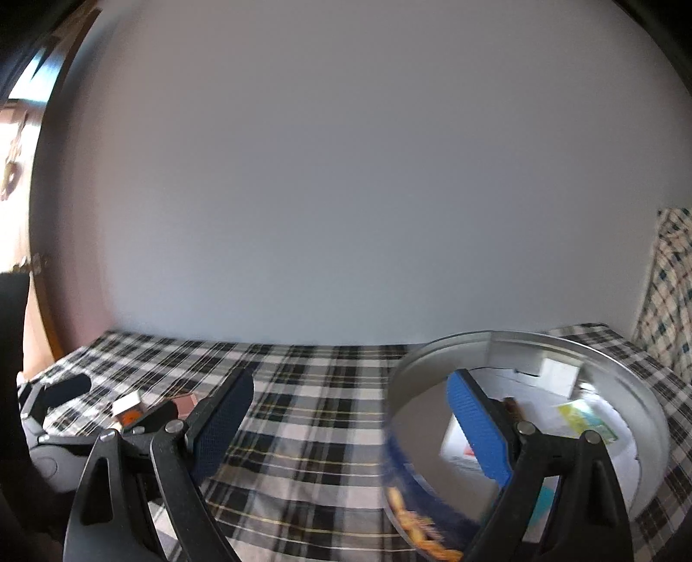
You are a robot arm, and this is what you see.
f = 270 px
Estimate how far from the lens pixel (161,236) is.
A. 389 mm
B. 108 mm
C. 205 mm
A
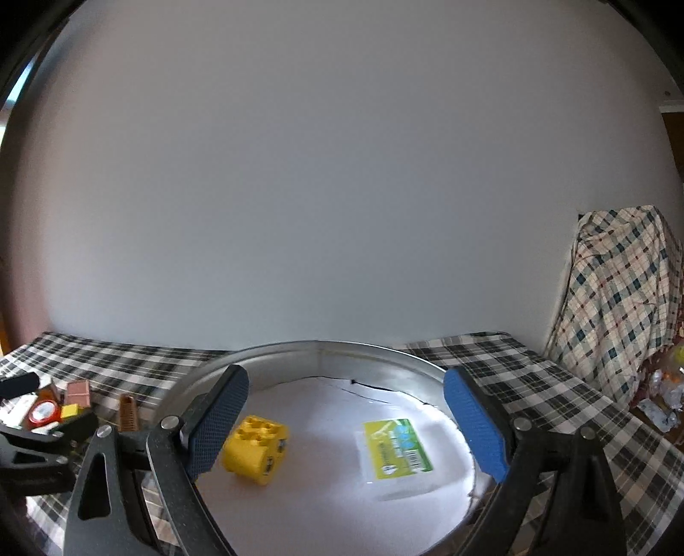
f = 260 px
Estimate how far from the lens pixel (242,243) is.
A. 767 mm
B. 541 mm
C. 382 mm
C
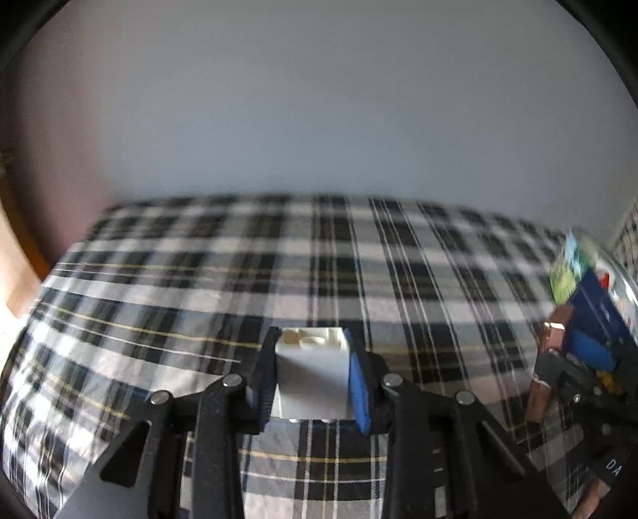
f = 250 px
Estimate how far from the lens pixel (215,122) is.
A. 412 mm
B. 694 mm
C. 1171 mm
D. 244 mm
D
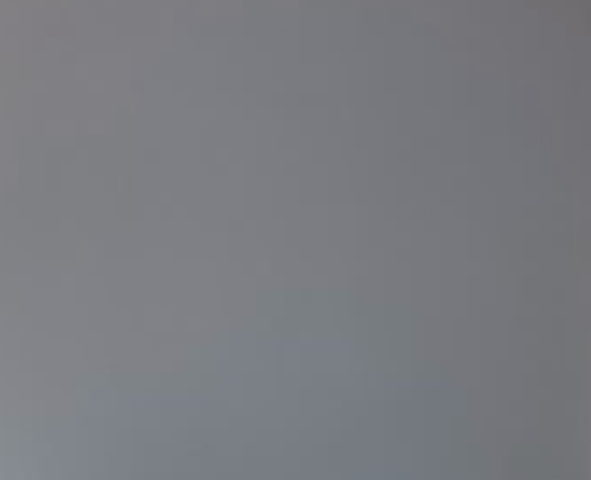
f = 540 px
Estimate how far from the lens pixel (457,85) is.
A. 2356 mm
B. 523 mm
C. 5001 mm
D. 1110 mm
B
